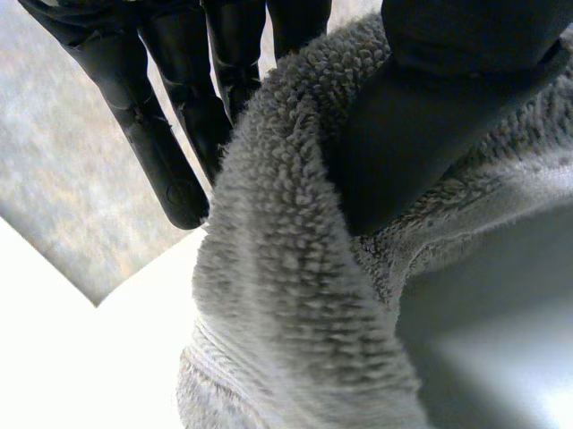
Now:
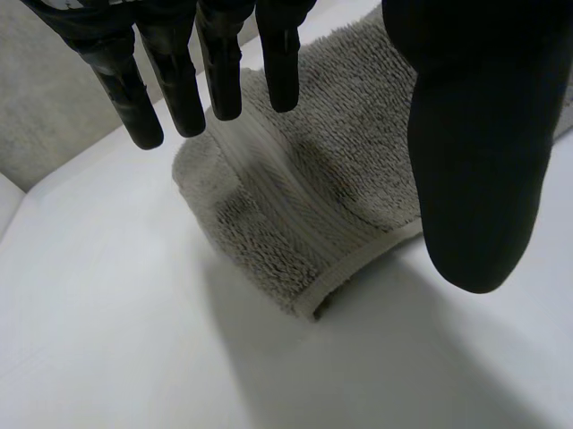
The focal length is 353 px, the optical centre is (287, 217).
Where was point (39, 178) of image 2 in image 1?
[110, 290]
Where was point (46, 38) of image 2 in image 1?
[126, 164]
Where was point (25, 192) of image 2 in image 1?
[96, 306]
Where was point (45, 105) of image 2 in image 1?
[120, 222]
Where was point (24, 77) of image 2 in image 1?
[105, 199]
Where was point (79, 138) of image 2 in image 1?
[148, 250]
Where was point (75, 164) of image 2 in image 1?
[142, 279]
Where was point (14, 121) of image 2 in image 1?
[93, 238]
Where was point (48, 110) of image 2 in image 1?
[123, 226]
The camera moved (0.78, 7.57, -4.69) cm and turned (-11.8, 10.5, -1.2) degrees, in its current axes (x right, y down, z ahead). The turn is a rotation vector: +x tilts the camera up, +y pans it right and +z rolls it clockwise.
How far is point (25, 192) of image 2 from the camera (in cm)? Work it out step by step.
In image 1: (96, 306)
Lens distortion: small
Without the rotation = (96, 306) rotated by (11.8, -10.5, 1.2) degrees = (9, 233)
Disparity in y = 233 - 192 = 41 px
Pixels from centre = 233 - 217 = 16 px
Depth = (focal length * move down - pixels from centre * move ahead) / disparity = (353 * 7.57 - 16 * (-4.69)) / 41 = (2672.21 - (-75.04)) / 41 = 2747.25 / 41 = 67.0 cm
